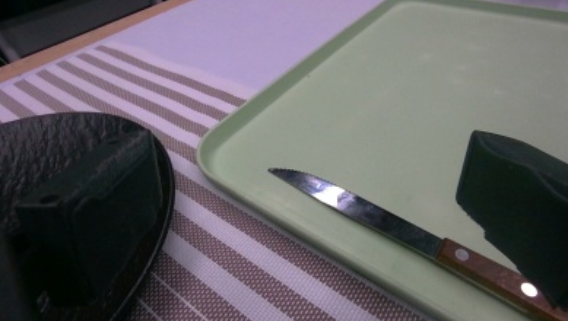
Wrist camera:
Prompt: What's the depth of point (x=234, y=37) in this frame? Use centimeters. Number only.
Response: 38.0

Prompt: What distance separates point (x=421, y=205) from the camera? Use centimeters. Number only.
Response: 18.4

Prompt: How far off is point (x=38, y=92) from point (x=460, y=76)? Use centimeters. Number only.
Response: 40.4

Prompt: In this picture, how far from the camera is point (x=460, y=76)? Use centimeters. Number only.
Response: 27.8

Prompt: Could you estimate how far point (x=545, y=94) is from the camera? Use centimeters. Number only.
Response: 25.2

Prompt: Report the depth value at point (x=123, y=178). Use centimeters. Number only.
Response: 7.1

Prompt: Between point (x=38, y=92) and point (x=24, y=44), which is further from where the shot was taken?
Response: point (x=24, y=44)

